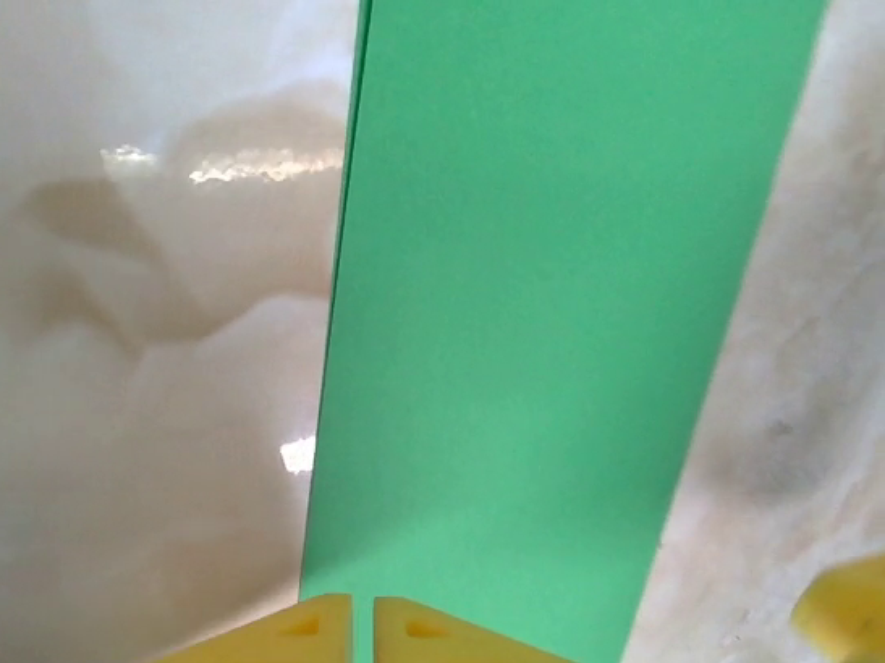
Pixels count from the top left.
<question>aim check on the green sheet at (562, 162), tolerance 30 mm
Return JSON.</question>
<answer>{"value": false}</answer>
